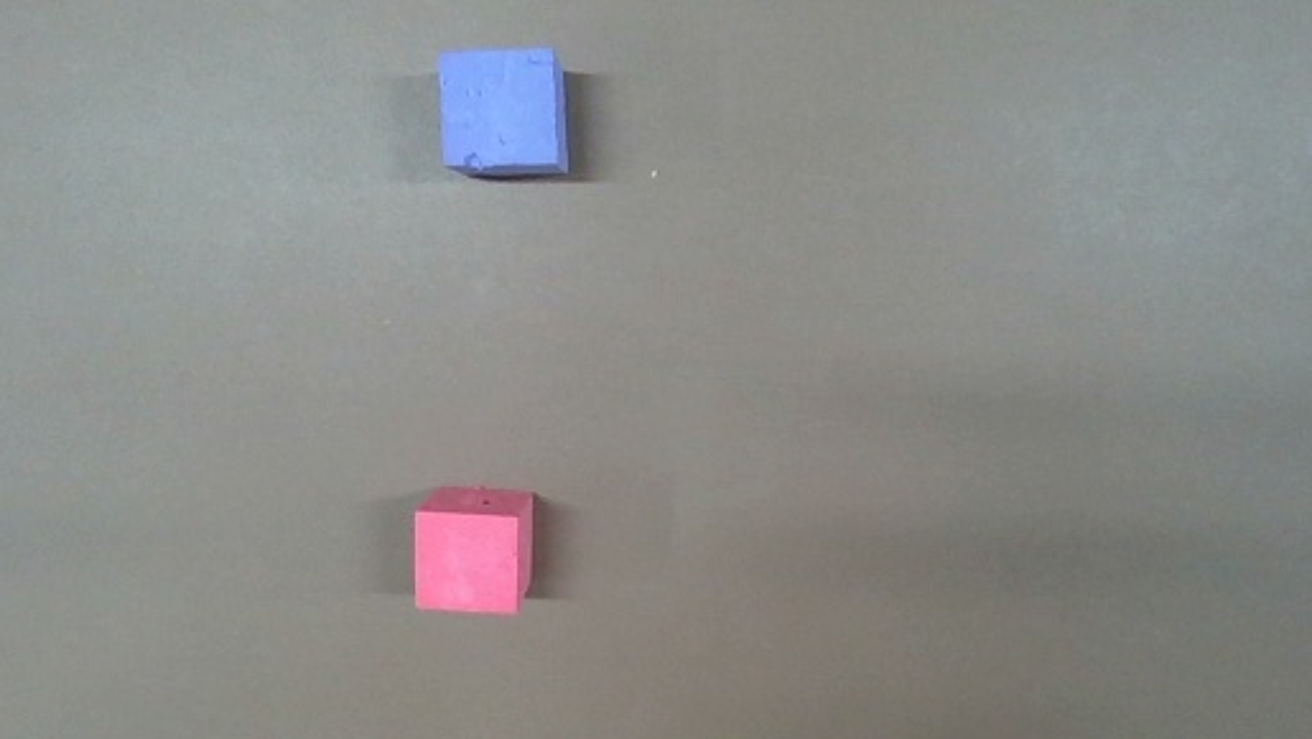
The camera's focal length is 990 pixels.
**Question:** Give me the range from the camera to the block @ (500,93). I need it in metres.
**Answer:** around 0.519 metres

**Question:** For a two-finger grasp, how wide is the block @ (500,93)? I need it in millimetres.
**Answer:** around 65 millimetres

